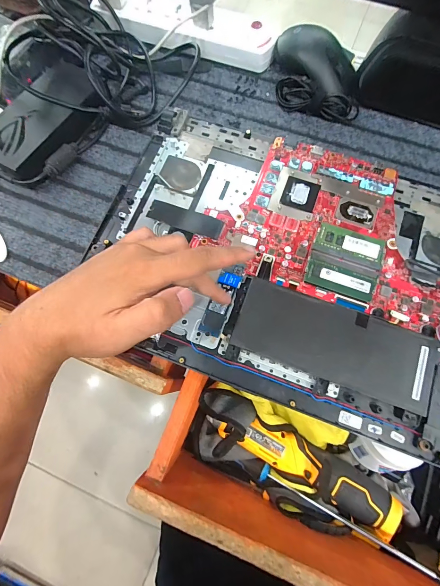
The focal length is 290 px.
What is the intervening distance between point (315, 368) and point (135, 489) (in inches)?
8.01

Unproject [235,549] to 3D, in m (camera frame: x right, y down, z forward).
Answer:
(0.014, 0.230, 0.262)

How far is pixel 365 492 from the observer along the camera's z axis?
0.353 metres

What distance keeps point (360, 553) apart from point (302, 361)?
23.5 centimetres

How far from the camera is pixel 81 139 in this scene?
0.366 meters

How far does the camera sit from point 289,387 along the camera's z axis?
0.280 m

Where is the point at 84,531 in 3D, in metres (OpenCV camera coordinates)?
(-0.429, 0.756, 0.928)

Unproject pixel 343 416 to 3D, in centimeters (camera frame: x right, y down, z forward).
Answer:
(11.5, 11.5, 27.3)

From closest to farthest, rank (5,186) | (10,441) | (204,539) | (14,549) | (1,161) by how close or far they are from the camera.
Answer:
(10,441), (204,539), (1,161), (5,186), (14,549)

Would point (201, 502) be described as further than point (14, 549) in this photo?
No

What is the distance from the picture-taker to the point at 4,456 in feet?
0.716

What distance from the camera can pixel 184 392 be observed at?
31.8 cm

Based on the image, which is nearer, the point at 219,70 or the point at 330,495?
the point at 330,495

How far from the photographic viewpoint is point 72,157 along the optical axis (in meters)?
0.357

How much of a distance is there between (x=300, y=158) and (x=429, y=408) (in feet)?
0.945

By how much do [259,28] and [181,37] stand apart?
0.342 ft

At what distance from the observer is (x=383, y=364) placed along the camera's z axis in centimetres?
27.5

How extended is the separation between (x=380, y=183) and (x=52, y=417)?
113.2 centimetres

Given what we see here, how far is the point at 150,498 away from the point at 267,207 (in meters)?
0.314

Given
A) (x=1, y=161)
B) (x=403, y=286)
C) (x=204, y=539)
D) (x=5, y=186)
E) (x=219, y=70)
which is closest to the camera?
(x=204, y=539)

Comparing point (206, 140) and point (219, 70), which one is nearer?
point (206, 140)

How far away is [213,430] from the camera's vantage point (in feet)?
1.283

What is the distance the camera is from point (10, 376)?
19.4 cm
